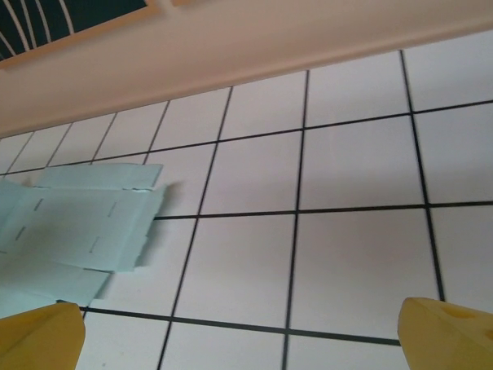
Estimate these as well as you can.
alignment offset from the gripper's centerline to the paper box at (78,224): Left by 19 cm and down by 13 cm.
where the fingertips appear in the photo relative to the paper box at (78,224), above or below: Below.
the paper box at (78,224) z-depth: 39 cm.
